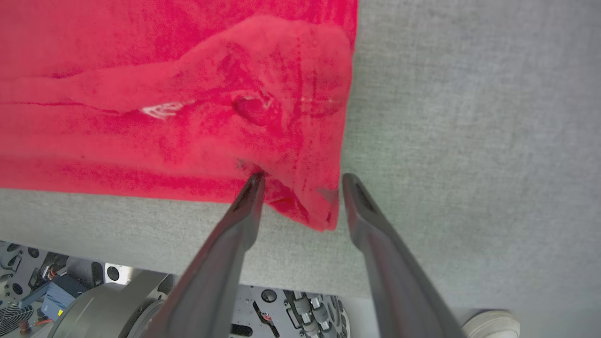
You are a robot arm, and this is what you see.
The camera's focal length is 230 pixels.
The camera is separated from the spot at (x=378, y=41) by 4 inches.
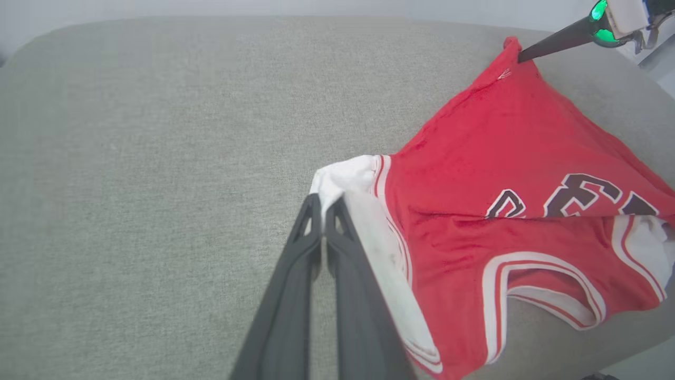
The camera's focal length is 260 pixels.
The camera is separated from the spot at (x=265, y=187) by 9 inches.
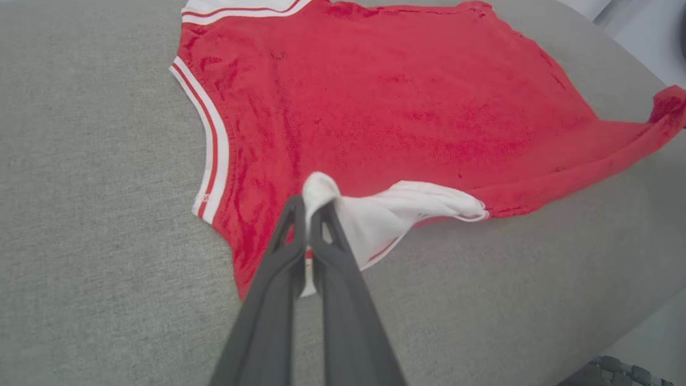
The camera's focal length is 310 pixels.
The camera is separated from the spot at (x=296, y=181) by 9 inches.
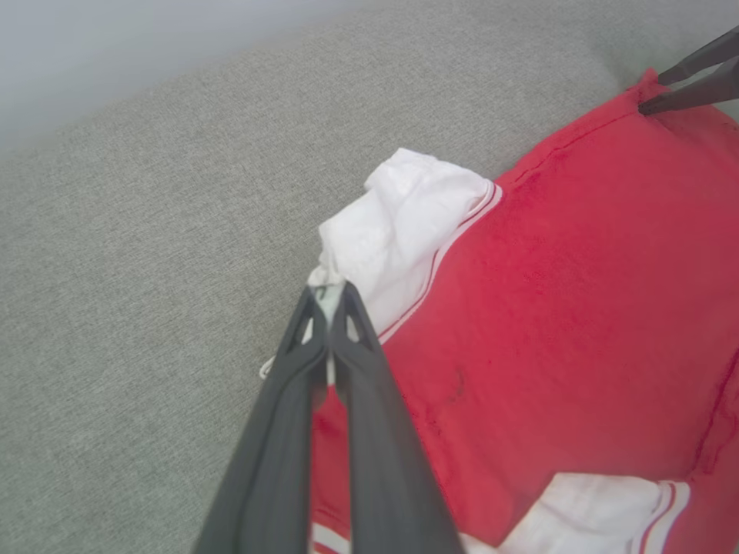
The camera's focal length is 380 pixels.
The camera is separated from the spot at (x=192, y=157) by 10 inches.
